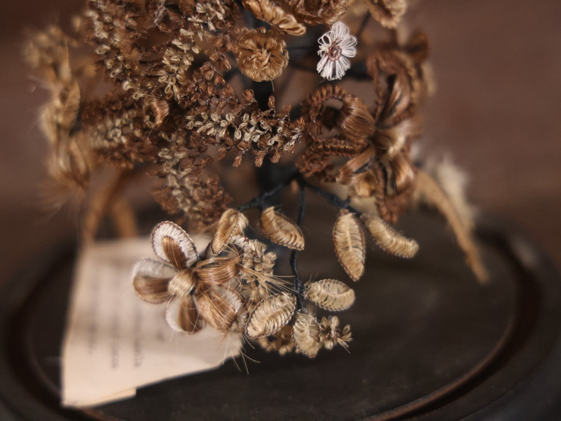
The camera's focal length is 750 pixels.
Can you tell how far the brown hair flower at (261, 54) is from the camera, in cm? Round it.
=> About 24 cm.
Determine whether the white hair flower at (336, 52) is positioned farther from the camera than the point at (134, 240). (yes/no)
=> No.
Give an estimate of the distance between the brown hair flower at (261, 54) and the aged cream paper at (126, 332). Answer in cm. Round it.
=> About 14 cm.
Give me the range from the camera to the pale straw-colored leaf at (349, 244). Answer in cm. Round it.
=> About 26 cm.
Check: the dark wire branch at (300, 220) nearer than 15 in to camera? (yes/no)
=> Yes.
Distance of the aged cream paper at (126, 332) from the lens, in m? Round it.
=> About 0.31 m.
